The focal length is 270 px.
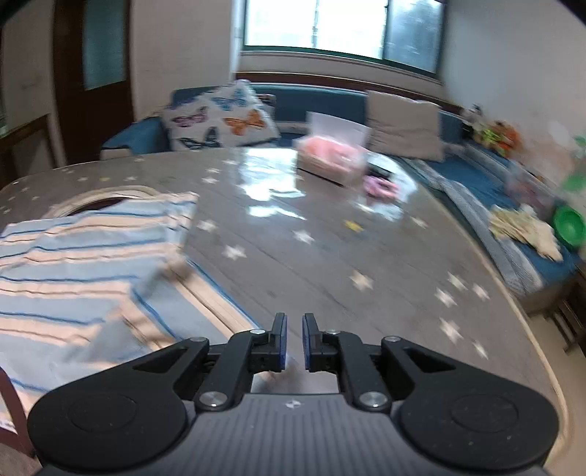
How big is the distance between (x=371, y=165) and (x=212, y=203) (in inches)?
12.22

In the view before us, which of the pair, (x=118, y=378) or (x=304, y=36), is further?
(x=304, y=36)

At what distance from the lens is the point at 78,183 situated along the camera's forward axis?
0.450m

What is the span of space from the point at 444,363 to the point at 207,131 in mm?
1560

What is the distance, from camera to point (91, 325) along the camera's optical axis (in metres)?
0.198

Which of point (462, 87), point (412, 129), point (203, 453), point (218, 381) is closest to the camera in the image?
point (203, 453)

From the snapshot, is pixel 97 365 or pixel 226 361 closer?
pixel 226 361

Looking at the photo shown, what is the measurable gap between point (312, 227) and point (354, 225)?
0.198 feet

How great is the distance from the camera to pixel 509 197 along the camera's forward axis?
1284mm

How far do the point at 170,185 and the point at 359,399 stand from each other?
1.512 ft

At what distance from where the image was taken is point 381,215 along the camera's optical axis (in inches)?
15.34

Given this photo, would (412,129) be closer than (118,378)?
No

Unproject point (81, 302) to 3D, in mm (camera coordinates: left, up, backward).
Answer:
(222, -51, -219)

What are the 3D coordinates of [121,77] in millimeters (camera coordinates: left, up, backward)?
(1486, 1532, -1635)

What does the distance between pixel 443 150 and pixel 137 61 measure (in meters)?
2.428

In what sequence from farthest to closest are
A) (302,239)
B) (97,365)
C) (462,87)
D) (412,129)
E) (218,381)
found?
(462,87)
(412,129)
(302,239)
(97,365)
(218,381)

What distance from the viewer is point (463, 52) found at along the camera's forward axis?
164.0cm

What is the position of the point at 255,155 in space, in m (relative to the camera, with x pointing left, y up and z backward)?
(0.080, 0.209, -0.548)

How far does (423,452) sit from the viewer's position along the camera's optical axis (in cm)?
3.7

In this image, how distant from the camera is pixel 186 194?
1.303 ft

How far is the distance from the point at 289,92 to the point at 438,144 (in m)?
1.109

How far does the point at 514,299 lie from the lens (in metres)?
0.268

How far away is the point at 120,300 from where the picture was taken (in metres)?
0.227
